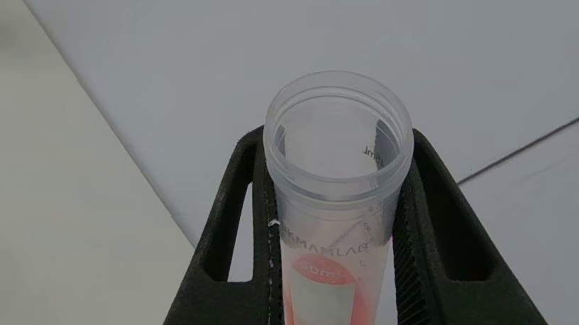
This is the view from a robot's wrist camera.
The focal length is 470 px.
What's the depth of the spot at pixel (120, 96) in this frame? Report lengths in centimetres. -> Maybe 44.5 centimetres.
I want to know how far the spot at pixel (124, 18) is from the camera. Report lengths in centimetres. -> The spot at pixel (124, 18) sits about 41.9 centimetres away.
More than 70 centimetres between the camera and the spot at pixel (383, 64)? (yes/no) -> No.
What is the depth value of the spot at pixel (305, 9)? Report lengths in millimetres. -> Approximately 353 millimetres.
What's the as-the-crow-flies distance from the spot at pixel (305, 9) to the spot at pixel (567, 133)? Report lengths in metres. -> Best guess: 0.206 metres.
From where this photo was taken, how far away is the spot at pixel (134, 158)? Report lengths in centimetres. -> I'd say 46.0 centimetres.
